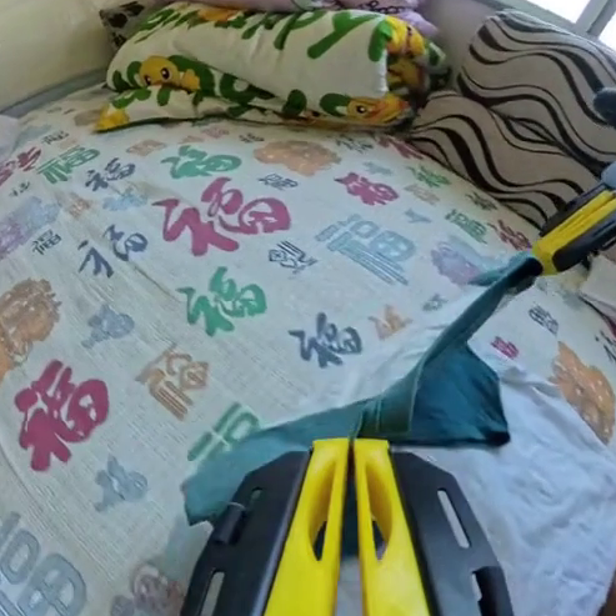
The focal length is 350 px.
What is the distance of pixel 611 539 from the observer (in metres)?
0.28

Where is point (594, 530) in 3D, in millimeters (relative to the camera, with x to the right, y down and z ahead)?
(369, 253, 284)

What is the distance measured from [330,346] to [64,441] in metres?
0.32

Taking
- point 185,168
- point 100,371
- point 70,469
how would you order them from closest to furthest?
point 70,469, point 100,371, point 185,168

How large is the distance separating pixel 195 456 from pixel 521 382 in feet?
1.41

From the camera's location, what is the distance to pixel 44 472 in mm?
281

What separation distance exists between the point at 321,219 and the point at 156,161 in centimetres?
37.7

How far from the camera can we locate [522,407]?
399 mm

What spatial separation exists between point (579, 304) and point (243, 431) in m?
0.72

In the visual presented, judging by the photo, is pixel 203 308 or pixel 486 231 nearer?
pixel 203 308

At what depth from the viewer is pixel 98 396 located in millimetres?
344

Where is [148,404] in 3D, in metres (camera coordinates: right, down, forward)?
(-0.171, 0.090, 0.345)

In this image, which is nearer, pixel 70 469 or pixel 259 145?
pixel 70 469

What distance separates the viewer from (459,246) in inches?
24.91

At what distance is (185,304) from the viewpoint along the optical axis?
43.6 cm

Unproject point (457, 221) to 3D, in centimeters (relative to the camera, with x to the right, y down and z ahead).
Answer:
(30.1, -19.6, 70.6)

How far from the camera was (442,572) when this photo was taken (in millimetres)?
55

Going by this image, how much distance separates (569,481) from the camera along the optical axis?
0.33 m

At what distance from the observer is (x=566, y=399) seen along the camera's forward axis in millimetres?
428

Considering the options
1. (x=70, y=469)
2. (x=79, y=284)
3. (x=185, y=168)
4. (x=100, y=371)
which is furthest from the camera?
(x=185, y=168)

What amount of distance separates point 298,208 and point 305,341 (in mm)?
291

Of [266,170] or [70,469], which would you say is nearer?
[70,469]

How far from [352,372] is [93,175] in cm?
66.3
